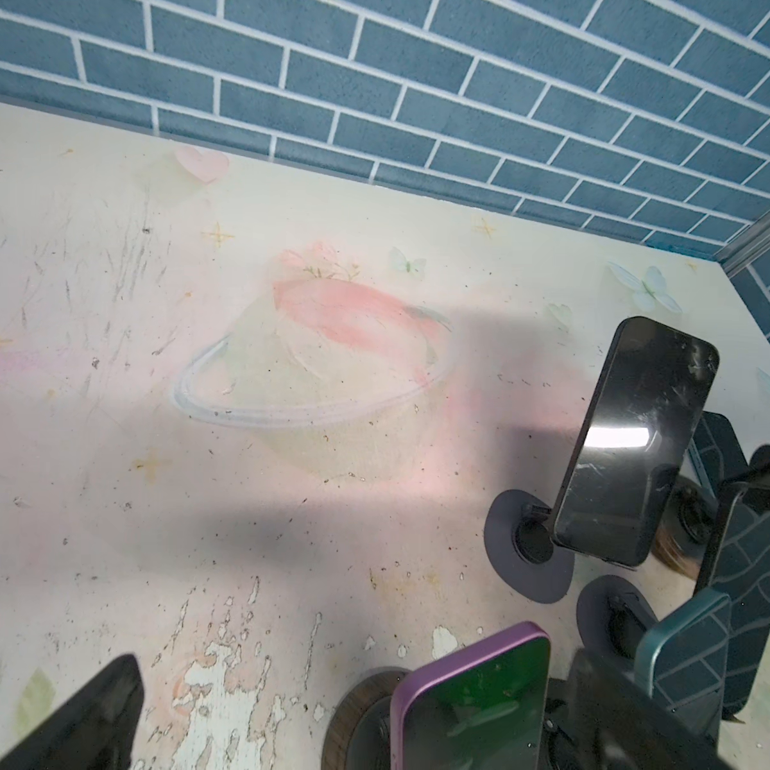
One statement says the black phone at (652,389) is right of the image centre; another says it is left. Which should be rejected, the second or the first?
the second
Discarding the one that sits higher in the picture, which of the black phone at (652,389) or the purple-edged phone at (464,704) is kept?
the purple-edged phone
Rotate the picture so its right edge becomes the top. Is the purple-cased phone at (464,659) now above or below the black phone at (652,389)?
below
